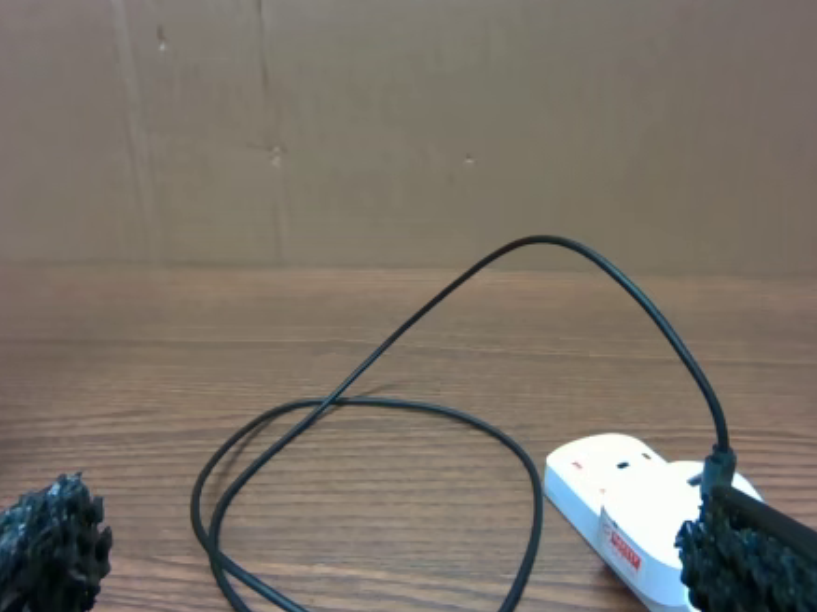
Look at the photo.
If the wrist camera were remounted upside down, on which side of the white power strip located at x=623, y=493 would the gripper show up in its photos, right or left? Right
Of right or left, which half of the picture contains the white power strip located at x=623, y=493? Right
